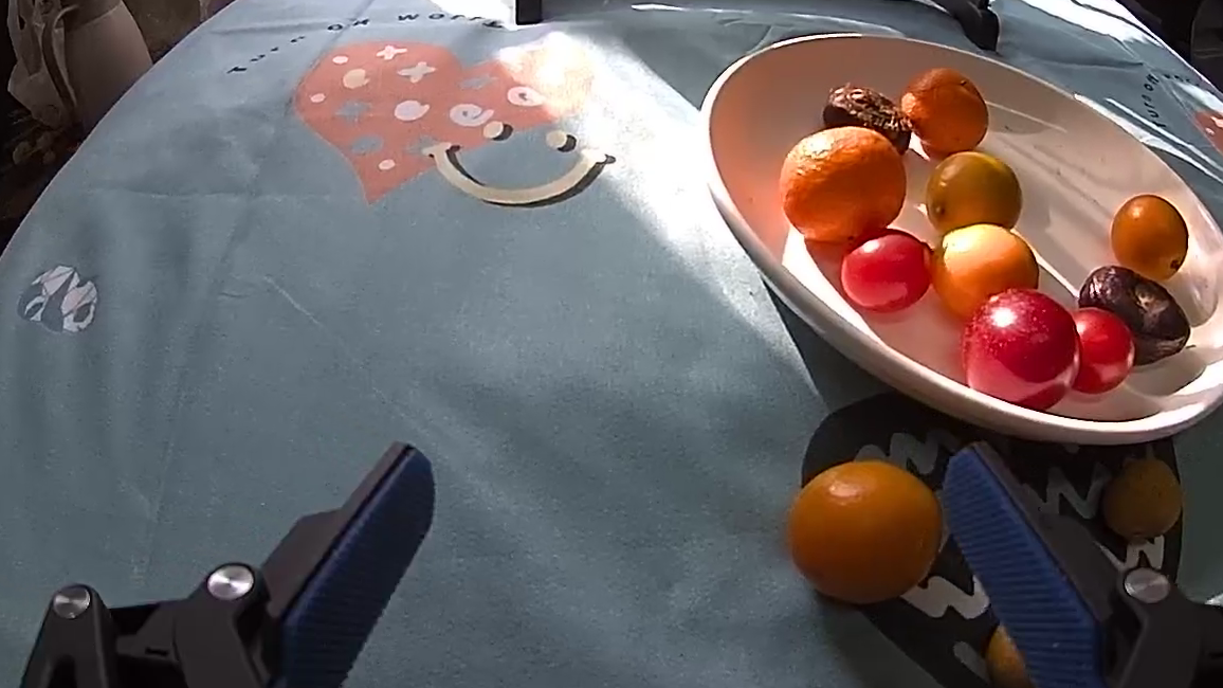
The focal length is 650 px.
[request] Set the gripper width for the dull orange fruit located at (842, 177): how wide is it? Use m. Digits only.
[reply] 0.045
[request] depth from camera for the white plate located at (1077, 163)
Use m. Digits only.
[reply] 0.312
